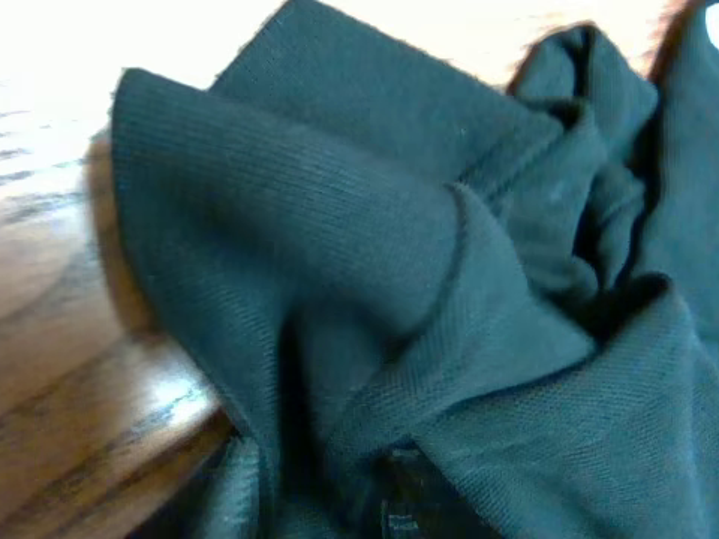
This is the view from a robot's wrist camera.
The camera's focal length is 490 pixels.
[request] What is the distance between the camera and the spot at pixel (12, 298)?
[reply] 81 mm
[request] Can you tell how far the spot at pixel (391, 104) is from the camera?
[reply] 110 mm
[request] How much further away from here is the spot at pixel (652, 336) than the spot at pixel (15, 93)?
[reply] 20 mm
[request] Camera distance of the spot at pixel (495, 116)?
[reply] 116 mm
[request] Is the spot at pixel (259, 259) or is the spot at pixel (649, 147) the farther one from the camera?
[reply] the spot at pixel (649, 147)
